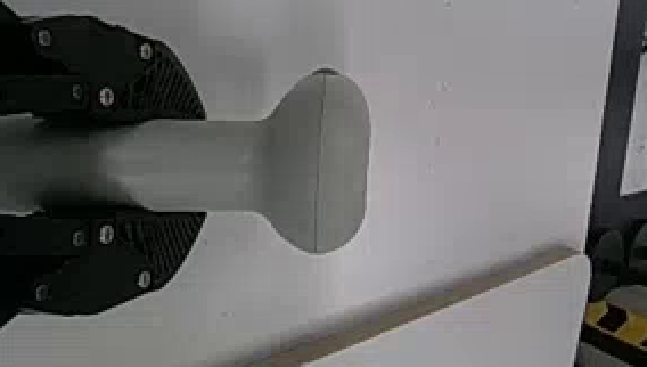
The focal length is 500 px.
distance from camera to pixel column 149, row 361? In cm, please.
The depth is 24.9 cm.
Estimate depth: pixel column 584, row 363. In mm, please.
Roughly 2121 mm.
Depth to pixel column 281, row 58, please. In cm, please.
The camera is 25.1 cm from pixel column 281, row 58.
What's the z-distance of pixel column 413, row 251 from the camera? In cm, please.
Around 33.3 cm.
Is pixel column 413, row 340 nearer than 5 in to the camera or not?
no
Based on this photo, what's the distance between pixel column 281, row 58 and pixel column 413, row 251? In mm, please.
I get 160 mm.
